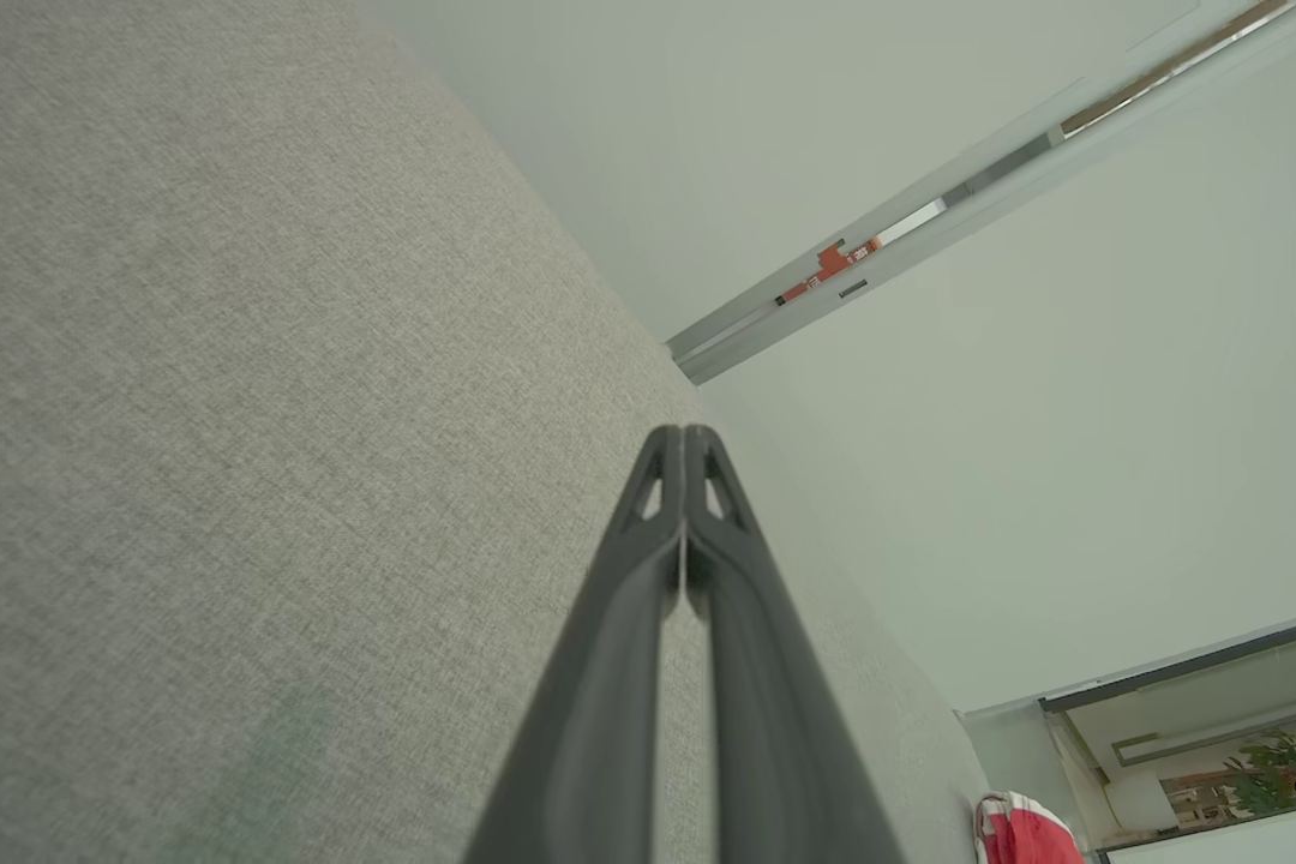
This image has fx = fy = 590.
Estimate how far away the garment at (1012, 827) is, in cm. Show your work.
Physical size: about 7.4 cm
Opposite edges: (973, 827), (1067, 827)
Size in pixels = 1067 - 973 = 94 px
Distance from the camera = focal length * physical size / size in pixels = 590 * 7.4 / 94 = 46.4 cm
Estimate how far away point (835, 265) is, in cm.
70.7
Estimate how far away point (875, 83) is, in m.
0.600
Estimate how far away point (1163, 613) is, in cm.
94.7
